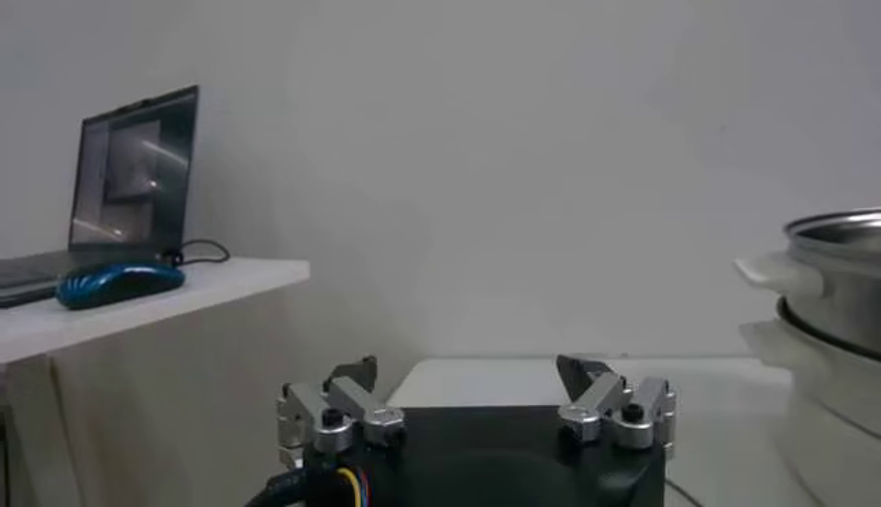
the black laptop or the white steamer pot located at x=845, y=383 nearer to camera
The white steamer pot.
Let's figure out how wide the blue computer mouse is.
0.030 m.
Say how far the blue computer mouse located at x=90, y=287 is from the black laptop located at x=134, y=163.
0.452 m.
